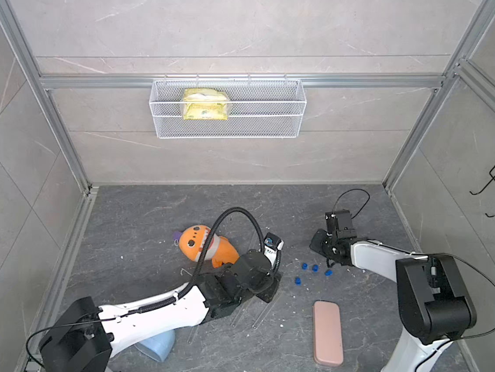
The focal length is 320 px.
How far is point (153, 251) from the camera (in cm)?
105.2
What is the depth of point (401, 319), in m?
0.553
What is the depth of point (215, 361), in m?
0.831
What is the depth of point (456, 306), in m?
0.508
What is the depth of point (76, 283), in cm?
97.5
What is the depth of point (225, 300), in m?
0.581
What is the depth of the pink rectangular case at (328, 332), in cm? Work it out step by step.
Actual size ≈ 16.5 cm
Opposite edges: (328, 301), (328, 363)
Size in the image = 363 - 301 = 62 px
Distance from the camera = focal length × actual size / size in the image = 320 × 16.5 / 62 = 85.2 cm
